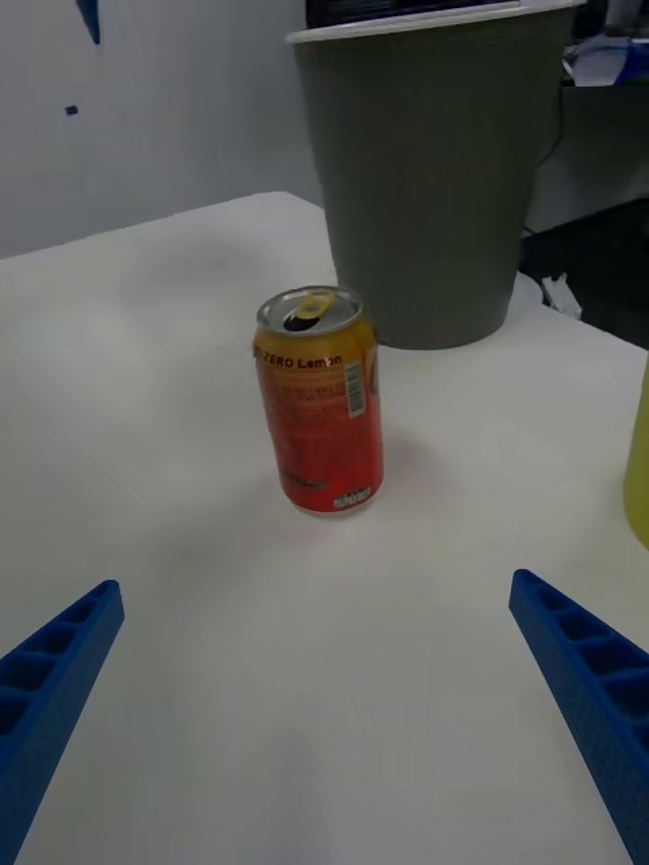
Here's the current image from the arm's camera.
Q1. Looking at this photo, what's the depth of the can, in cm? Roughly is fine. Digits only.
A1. 27

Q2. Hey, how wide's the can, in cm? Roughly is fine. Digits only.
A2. 6

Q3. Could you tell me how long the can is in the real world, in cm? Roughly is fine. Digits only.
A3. 13

